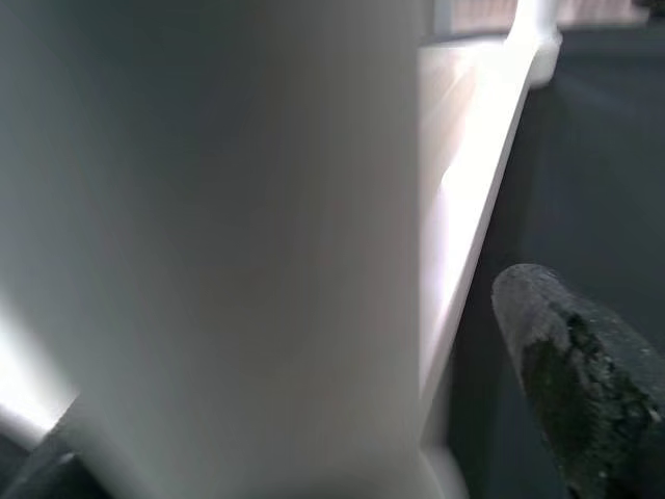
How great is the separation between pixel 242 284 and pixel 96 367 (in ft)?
0.106

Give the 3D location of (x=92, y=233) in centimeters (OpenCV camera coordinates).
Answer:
(-4.5, -0.2, 8.0)

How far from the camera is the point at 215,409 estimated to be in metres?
0.083

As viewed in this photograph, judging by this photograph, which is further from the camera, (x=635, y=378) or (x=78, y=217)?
(x=78, y=217)

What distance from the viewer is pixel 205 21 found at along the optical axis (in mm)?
65

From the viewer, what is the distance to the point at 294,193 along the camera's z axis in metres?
0.081

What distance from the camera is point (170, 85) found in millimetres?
66

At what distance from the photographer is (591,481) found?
6.6cm

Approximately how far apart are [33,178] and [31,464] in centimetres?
5.5

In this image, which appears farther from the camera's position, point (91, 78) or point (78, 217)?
point (78, 217)

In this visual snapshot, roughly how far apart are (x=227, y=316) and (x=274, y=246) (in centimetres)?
1.6

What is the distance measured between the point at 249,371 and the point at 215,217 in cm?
3.1

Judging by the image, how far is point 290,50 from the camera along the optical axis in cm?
7.7

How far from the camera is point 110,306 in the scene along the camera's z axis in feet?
0.276

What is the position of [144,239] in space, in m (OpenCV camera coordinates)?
(-0.033, -0.001, 0.075)

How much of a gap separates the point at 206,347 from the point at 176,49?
5.2 centimetres

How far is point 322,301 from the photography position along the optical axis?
92mm

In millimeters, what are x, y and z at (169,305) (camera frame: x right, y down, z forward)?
(-30, 11, 78)

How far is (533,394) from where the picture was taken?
0.075m

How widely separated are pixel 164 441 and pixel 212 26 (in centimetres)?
7.4
